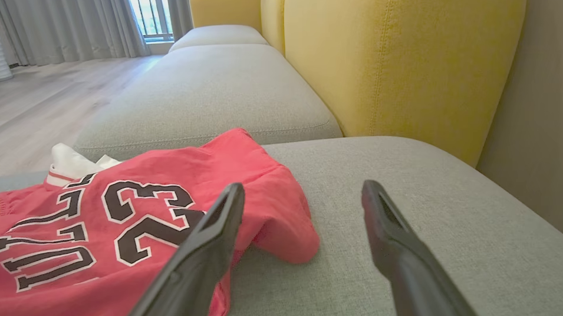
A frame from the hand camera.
1. Pixel [197, 280] from the garment at [97, 233], distance, in inches? Reply in plain English.
About 9.0 inches, straight-line.
2. is the garment at [97, 233] closer than 20 inches to the camera
(Y/N)
Y
3. Does the camera see pixel [397, 76] from a shorter distance than pixel [61, 240]? (Y/N)
N
4. Pixel [197, 280] — depth, in inches? Reply in plain English.
Pixel [197, 280] sits about 2.8 inches away.
5. Please tell me whether pixel [167, 67] or pixel [184, 40] is farther from the camera. Reply in plain English.
Looks like pixel [184, 40].
